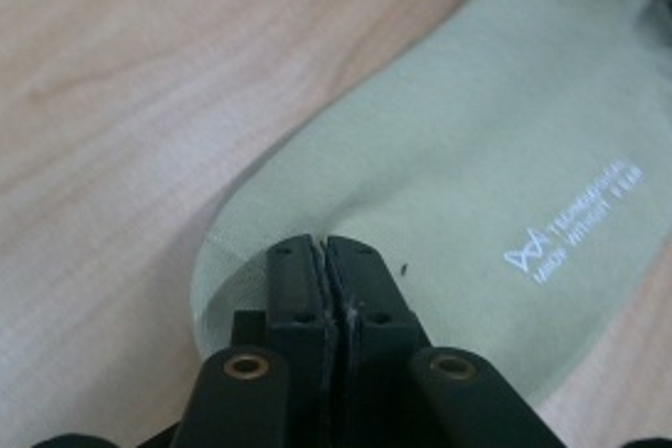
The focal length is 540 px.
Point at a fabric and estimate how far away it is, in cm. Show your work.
Position in the image: (513, 161)
Endpoints: (365, 83), (611, 317)
Size in pixels = √((611 − 365)² + (317 − 83)²) = 340 px
True size ≈ 8.0 cm
Depth = focal length × true size ÷ size in pixels = 540 × 8.0 ÷ 340 = 12.7 cm
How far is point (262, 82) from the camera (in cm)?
13.4
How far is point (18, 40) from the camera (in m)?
0.128
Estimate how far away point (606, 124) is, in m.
0.130
